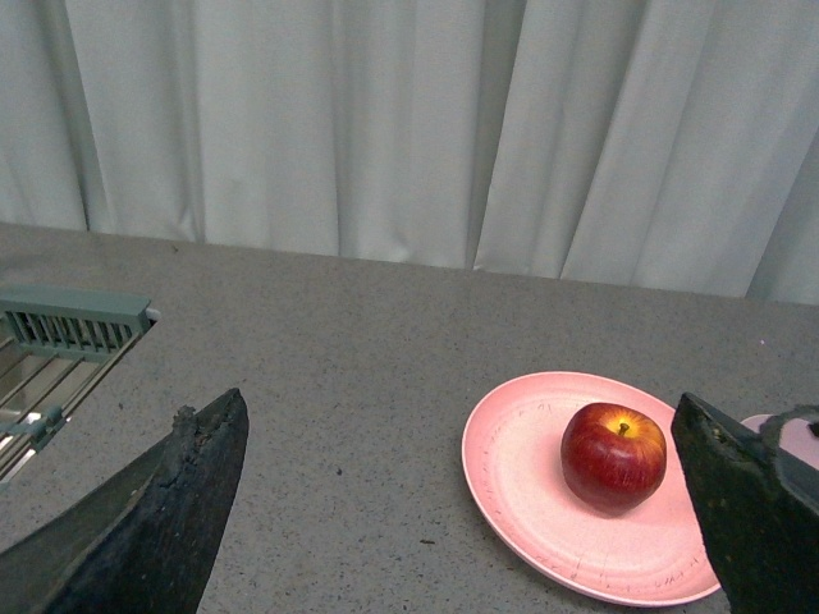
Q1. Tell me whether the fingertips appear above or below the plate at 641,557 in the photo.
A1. above

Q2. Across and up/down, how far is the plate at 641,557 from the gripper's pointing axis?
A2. 165 millimeters right / 281 millimeters down

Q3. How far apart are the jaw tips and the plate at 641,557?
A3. about 362 millimeters

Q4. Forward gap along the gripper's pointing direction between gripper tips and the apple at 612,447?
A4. about 198 millimeters

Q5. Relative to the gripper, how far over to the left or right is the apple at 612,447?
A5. 141 millimeters right

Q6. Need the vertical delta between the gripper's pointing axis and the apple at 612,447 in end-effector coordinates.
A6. 206 millimeters down

